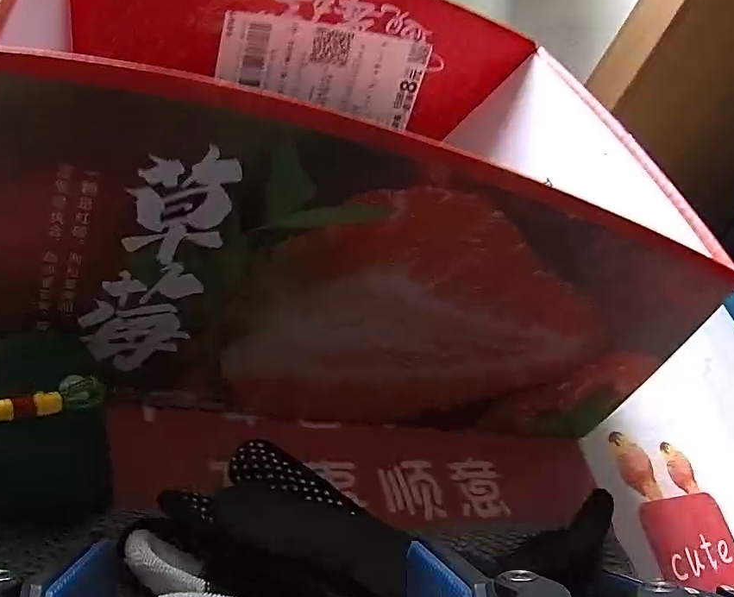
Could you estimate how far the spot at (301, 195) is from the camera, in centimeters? Estimated at 17.5 centimeters.
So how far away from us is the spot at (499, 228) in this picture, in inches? Approximately 7.9 inches.
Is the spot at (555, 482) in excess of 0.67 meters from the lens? No
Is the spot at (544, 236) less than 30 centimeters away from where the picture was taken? Yes
